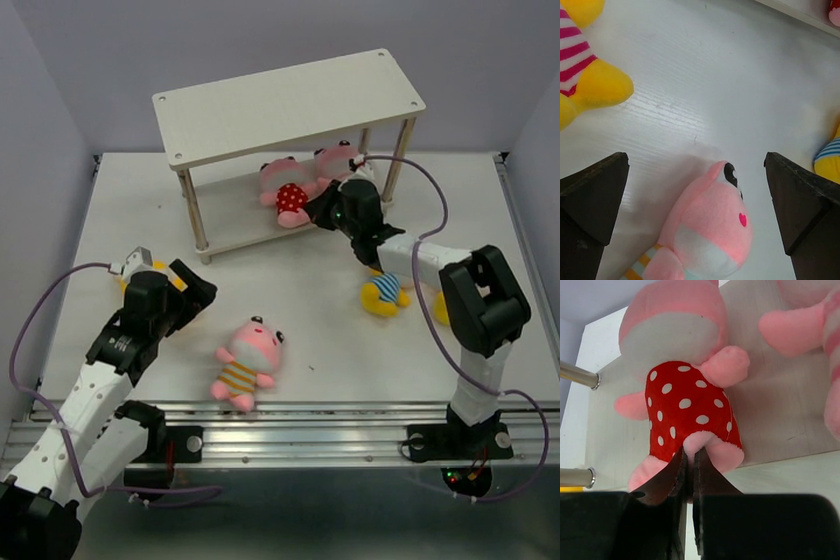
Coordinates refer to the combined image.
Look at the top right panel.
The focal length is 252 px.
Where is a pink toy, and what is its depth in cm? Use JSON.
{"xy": [714, 228], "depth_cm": 22.4}
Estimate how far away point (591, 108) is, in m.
0.182
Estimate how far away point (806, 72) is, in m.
0.421
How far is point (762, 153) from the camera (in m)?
0.374
